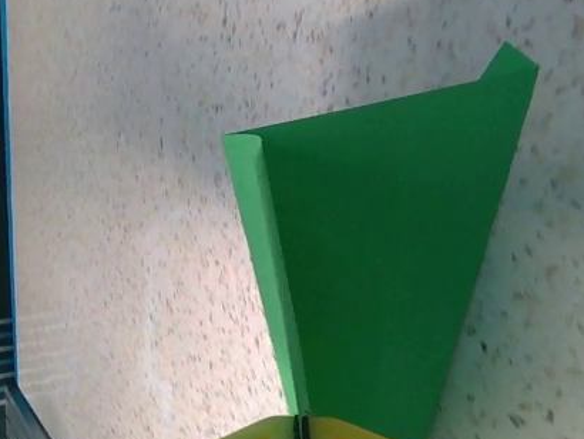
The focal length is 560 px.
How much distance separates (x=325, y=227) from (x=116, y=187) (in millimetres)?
278

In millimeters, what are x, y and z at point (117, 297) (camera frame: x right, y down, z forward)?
(-119, 53, 380)

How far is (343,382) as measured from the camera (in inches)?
5.51

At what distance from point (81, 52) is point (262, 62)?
0.240m

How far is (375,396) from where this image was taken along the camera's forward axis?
147 millimetres

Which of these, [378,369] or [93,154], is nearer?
[378,369]

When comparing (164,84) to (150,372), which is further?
(150,372)

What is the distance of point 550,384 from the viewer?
0.141 m

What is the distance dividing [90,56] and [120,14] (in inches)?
2.38

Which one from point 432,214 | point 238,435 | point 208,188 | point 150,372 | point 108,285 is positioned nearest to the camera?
point 238,435

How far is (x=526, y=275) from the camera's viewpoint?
0.145 m

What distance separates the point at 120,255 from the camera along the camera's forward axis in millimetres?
374

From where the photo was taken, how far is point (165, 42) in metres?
0.304

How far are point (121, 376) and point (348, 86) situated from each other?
28.0 cm

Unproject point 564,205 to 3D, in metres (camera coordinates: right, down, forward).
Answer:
(0.067, -0.003, 0.137)

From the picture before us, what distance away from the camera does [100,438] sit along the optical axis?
42.7 centimetres

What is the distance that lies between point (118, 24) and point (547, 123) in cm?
29.5

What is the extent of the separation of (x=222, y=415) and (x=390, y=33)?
19.5 cm

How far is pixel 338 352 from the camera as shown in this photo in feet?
0.446

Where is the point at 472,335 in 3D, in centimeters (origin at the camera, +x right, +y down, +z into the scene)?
(5.2, 3.3, 15.9)

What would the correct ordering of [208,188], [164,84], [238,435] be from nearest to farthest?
[238,435] < [208,188] < [164,84]

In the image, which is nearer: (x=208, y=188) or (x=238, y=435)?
(x=238, y=435)

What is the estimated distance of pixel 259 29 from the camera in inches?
9.25
